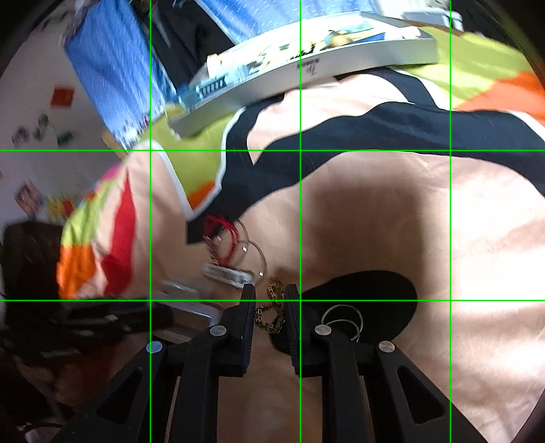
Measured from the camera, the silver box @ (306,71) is 161 millimeters away.
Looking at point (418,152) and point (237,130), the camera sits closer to point (418,152).
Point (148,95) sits 810 millimeters from the camera.
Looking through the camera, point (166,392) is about 53 millimeters away.
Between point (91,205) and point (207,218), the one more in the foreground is point (207,218).
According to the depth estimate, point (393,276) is 110 millimeters from the camera.
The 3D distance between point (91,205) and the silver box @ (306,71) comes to 746 millimeters.
